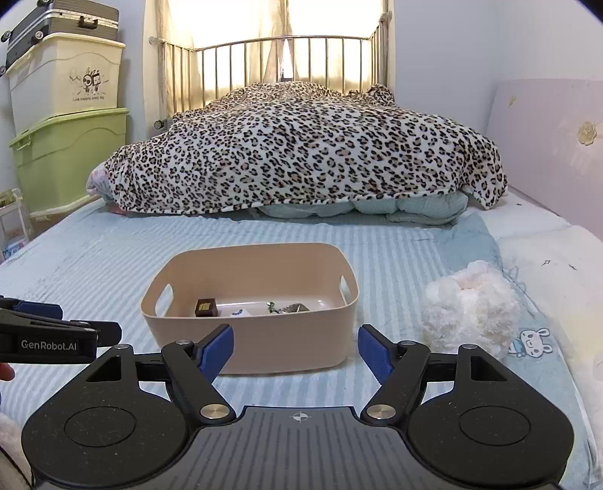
Q1. What is the distance between the camera and the white fluffy plush toy at pixel (467,310)? Report lengths in centimetres.
A1. roughly 33.9 cm

Q2. How far apart are the white fluffy plush toy at pixel (467,310) and the spot at pixel (149,45) in real space, point to point? Report lengths in centimetres.
A2. roughly 200.0 cm

Q3. I need to know which of the leopard-print blanket at pixel (301,150) and the small dark box at pixel (205,306) is farther from the camera.
A3. the leopard-print blanket

Q4. What depth would a depth sensor at the camera report for the spot at pixel (492,143)? Report lengths in centimetres.
A4. roughly 66.4 cm

Q5. how far apart the beige plastic bin at pixel (286,346) and the small dark box at pixel (205,306)
Report lengths in centimetres.
A5. roughly 19.6 cm

